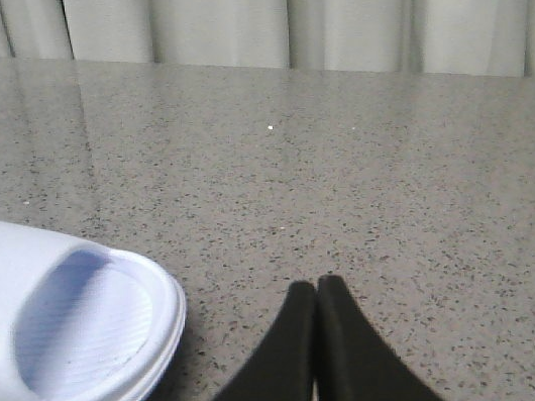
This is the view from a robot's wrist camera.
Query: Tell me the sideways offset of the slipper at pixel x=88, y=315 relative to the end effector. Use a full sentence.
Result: Relative to the jaws, the side-to-side position of the slipper at pixel x=88, y=315 is 9.2 centimetres to the left.
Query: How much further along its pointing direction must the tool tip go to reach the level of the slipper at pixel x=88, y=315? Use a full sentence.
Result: Counting only the direction the gripper points, the slipper at pixel x=88, y=315 is ahead of the jaw tips by 7.2 centimetres.
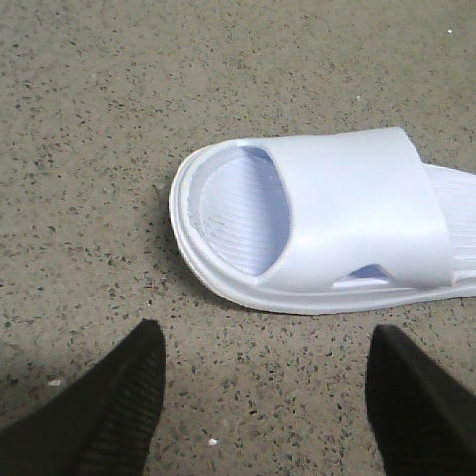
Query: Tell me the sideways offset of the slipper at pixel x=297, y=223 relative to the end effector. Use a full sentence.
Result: Relative to the jaws, the side-to-side position of the slipper at pixel x=297, y=223 is 1.3 centimetres to the right.
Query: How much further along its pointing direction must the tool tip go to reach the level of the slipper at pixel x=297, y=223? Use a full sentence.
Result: Counting only the direction the gripper points, the slipper at pixel x=297, y=223 is ahead of the jaw tips by 9.8 centimetres.
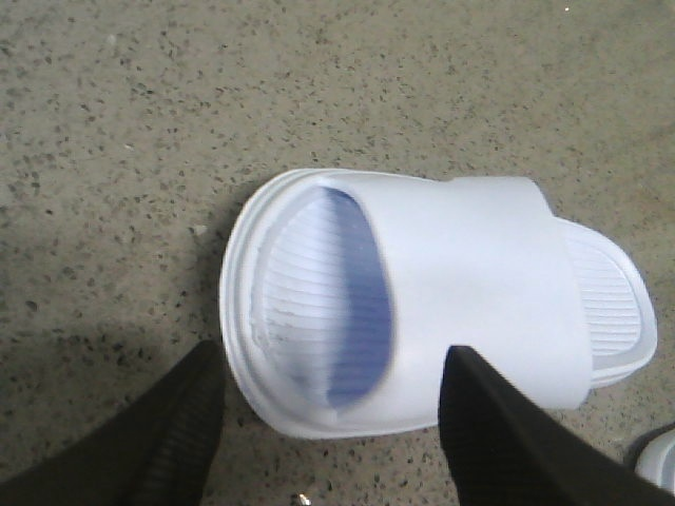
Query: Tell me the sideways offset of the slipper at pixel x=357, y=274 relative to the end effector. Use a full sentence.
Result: Relative to the jaws, the side-to-side position of the slipper at pixel x=357, y=274 is 0.8 centimetres to the right.
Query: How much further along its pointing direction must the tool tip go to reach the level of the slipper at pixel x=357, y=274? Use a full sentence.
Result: Counting only the direction the gripper points, the slipper at pixel x=357, y=274 is ahead of the jaw tips by 6.1 centimetres.
